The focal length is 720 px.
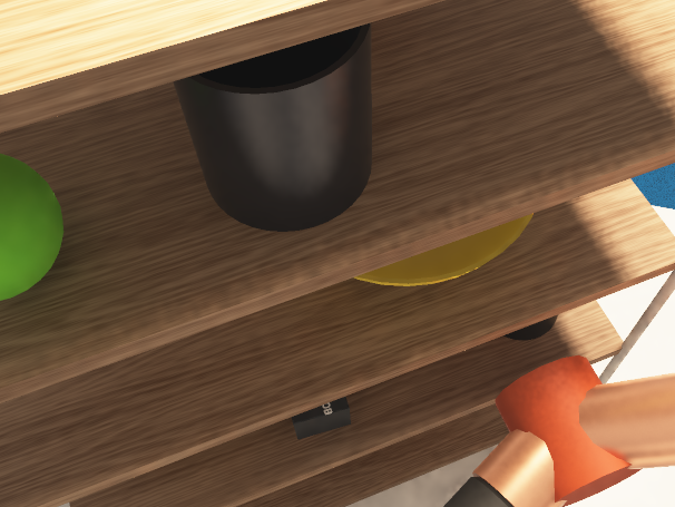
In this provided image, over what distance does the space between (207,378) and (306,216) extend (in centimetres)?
17.2

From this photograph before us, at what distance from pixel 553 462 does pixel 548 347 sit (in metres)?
0.144

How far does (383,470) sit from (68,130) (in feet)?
1.536

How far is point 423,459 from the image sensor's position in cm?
70.8

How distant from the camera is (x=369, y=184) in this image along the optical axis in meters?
0.347

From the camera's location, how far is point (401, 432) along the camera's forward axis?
576 millimetres

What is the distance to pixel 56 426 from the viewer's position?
44.1cm

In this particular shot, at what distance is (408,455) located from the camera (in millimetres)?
711

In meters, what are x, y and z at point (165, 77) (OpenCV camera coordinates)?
(-0.048, -0.049, 0.202)

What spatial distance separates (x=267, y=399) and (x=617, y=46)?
0.286 m

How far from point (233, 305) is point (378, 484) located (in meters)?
0.440

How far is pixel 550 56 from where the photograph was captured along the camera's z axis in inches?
15.23

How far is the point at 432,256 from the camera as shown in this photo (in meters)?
0.486

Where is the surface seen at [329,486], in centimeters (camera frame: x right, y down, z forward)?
(-0.8, 22.6, 69.8)

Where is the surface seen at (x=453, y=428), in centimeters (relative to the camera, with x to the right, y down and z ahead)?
(11.7, 17.6, 72.3)

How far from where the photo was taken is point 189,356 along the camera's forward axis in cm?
46.2

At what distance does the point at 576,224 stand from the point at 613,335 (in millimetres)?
158

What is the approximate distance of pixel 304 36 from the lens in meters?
0.208
